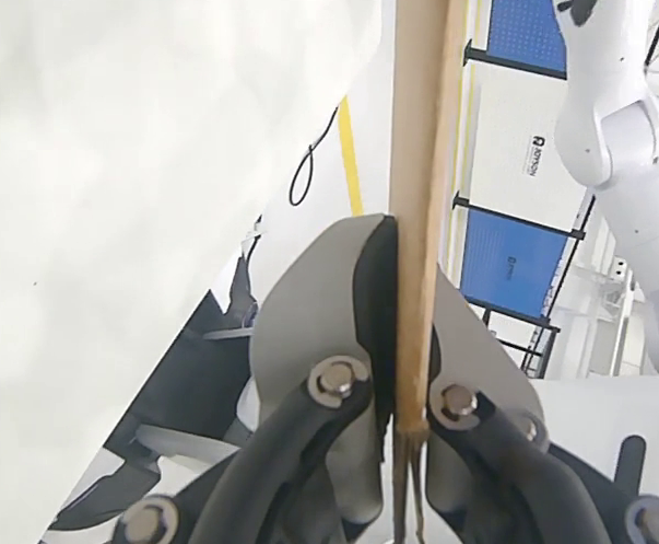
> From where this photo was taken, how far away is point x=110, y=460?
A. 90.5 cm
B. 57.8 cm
A. 90.5 cm
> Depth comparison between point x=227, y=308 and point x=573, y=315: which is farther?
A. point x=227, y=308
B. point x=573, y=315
B. point x=573, y=315
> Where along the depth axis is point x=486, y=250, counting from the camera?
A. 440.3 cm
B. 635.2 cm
A. 440.3 cm
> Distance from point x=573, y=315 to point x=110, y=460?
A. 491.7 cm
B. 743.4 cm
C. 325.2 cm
A. 491.7 cm
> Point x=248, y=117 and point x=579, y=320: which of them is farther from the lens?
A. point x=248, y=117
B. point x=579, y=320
B. point x=579, y=320
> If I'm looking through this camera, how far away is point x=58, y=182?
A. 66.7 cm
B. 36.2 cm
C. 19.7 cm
B. 36.2 cm
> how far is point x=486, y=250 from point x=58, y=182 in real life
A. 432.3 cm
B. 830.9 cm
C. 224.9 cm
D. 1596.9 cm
A. 432.3 cm
